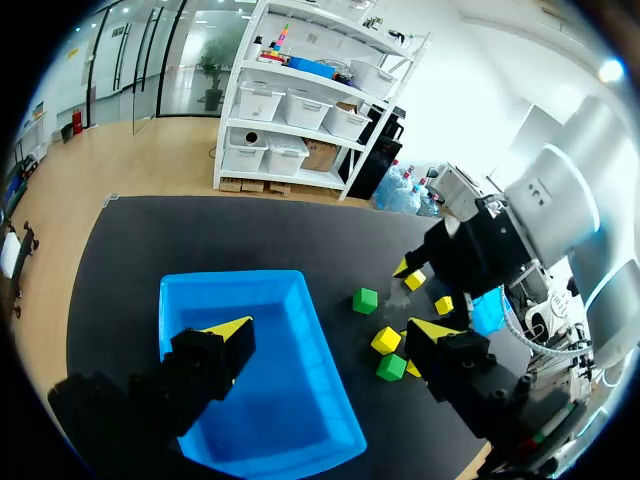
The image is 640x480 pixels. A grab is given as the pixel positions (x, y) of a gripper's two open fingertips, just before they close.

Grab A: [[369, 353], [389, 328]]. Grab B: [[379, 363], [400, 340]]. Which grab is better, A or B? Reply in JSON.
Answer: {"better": "A", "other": "blocked"}

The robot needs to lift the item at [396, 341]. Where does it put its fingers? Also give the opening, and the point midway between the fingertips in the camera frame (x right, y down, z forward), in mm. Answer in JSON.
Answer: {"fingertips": [[370, 332], [394, 352]], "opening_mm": 54, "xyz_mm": [84, 156, 301]}

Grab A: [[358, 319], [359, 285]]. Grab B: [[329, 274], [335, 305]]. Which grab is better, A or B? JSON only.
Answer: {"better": "A", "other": "misses"}

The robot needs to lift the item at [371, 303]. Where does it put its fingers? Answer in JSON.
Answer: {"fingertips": [[355, 287], [362, 318]]}

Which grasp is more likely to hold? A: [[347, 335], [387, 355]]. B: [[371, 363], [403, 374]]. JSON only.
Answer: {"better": "B", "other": "finger_hits_object"}

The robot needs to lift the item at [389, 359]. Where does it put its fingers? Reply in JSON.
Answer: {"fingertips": [[368, 362], [405, 379]]}

